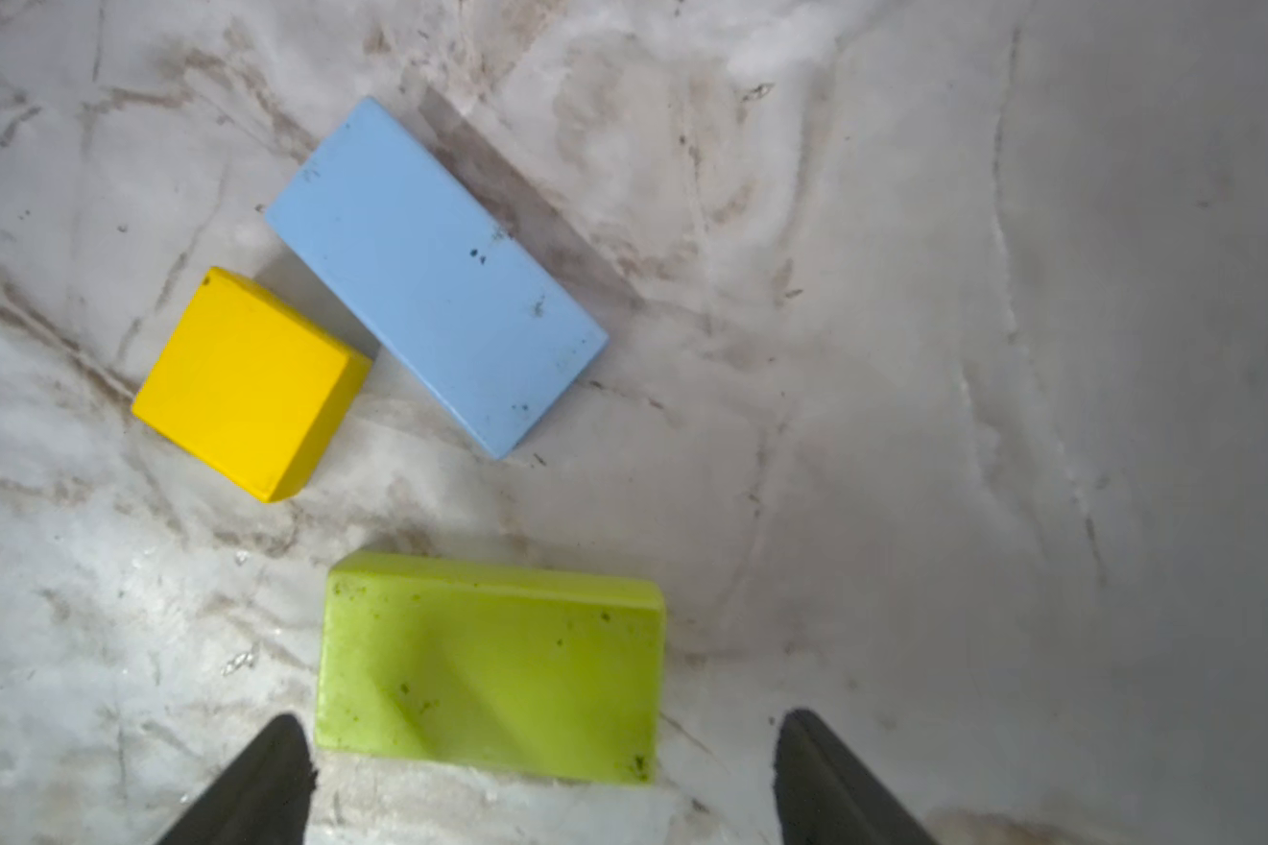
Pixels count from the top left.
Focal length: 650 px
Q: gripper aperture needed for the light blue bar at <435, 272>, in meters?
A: 0.029 meters
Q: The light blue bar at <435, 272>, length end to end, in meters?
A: 0.061 meters
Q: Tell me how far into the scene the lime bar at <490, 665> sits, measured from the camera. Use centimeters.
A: 11.4 centimeters
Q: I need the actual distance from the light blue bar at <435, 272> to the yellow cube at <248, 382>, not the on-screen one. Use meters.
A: 0.039 meters
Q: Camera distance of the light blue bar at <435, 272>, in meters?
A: 0.116 meters
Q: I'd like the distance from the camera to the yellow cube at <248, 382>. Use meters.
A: 0.117 meters
